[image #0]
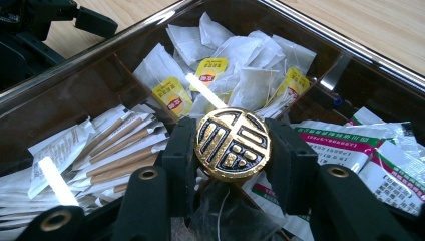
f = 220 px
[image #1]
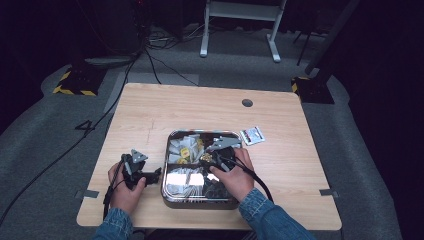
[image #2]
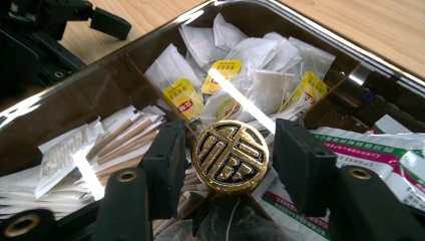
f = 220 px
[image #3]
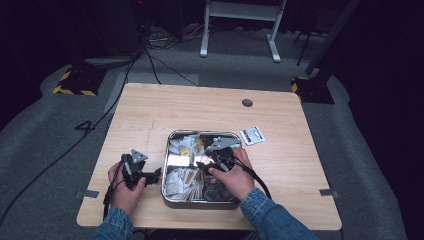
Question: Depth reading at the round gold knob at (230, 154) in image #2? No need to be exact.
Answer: 94 millimeters

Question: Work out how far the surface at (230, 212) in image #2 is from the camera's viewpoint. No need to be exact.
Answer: 109 millimeters

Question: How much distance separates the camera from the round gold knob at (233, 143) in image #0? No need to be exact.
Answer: 87 millimeters

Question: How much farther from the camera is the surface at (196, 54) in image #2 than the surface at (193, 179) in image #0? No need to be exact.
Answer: 100 millimeters

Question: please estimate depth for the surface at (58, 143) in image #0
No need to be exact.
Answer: 161 millimeters

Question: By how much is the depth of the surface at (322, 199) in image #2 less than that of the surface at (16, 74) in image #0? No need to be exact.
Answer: 101 millimeters

